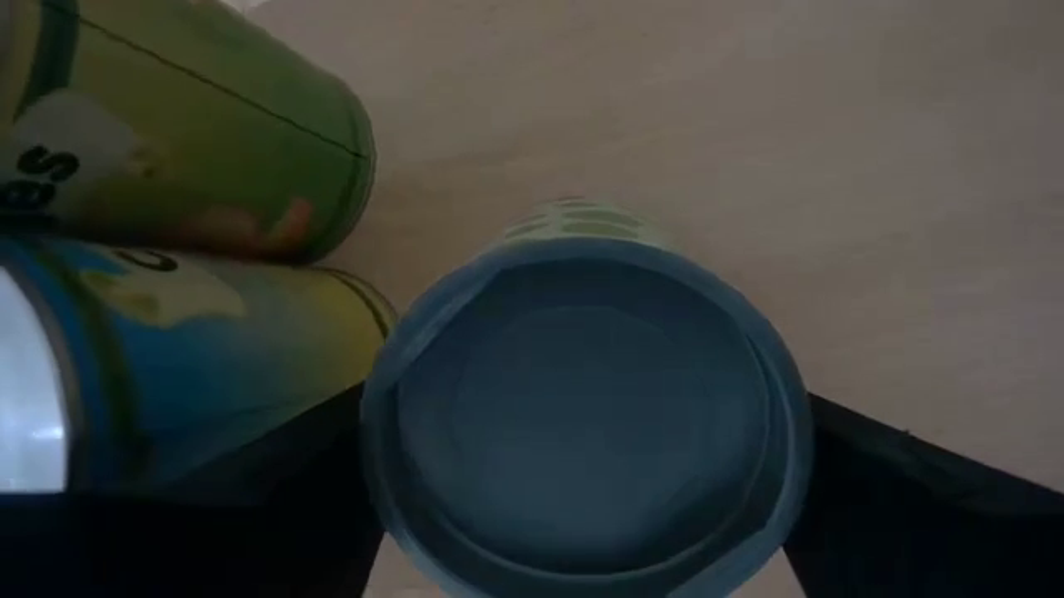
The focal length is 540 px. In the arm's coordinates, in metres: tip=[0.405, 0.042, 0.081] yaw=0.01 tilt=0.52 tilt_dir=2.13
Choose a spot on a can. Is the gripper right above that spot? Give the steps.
Can: pixel (187, 140)
Going straight down, the gripper lands at: (585, 398)
Error right in the picture ≈ -0.076 m
Error up in the picture ≈ 0.053 m
Picture right, in the arm's axes = (cos(yaw), sin(yaw)) = (cos(0.01), sin(0.01)) = (1.000, 0.010)
Picture up, in the arm's axes = (-sin(yaw), cos(yaw)) = (-0.010, 1.000)
Move = error right × picture right + error up × picture up = -0.076 × (1.000, 0.010) + 0.053 × (-0.010, 1.000) = (-0.077, 0.052) m
Goal = tip + move = (0.405, 0.042) + (-0.077, 0.052) = (0.328, 0.094) m
Distance to move = √((-0.077)² + 0.052²) = 0.093 m
Lined up (within 0.02 m)? 0.093 ≥ 0.02, so no
